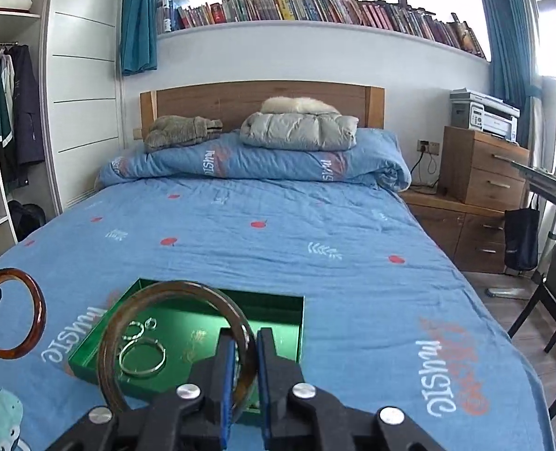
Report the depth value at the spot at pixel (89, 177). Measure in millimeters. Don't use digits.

One thousand five hundred seven millimetres.

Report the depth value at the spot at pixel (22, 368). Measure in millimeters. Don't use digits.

Two hundred sixty-four millimetres.

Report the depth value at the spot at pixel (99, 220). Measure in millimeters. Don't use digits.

Eight hundred thirty-two millimetres.

